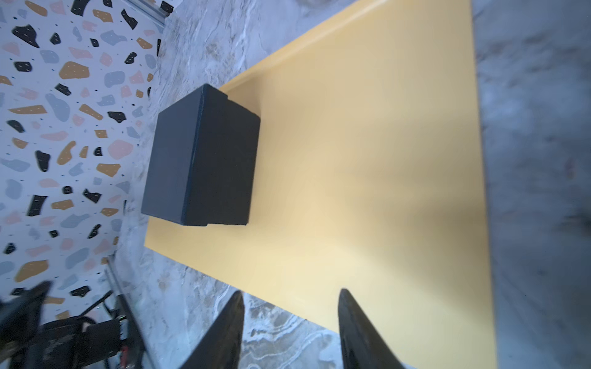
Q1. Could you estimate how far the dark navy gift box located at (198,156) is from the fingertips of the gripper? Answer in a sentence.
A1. It measures 6.1 inches.

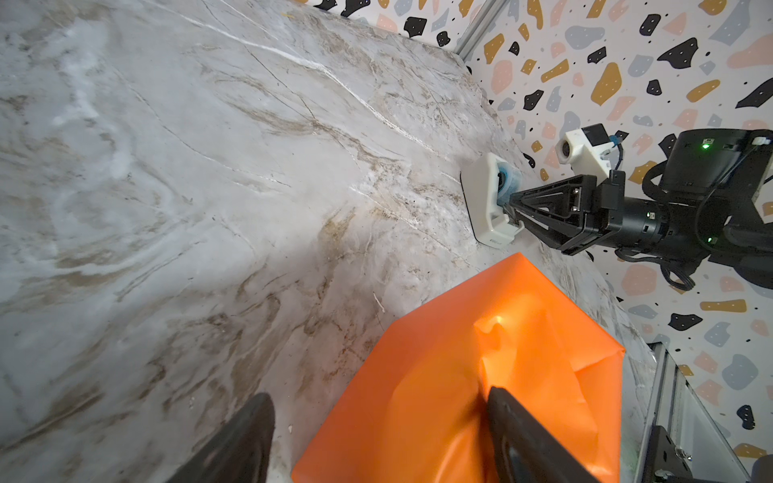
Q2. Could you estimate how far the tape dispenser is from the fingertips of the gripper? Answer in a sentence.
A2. It measures 12.3 inches.

